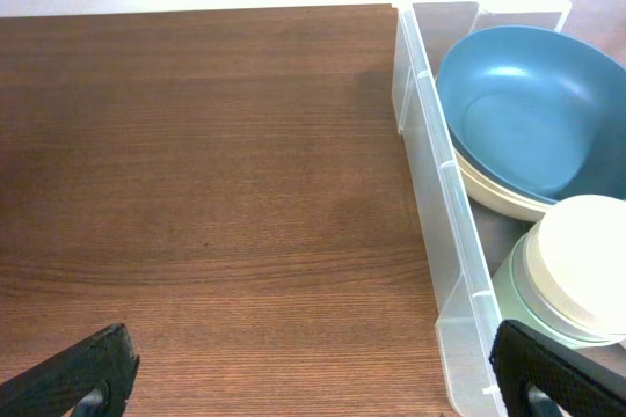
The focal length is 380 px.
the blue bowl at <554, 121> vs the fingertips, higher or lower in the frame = Higher.
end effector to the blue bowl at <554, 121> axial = 31 cm.
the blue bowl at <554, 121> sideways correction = 24 cm right.
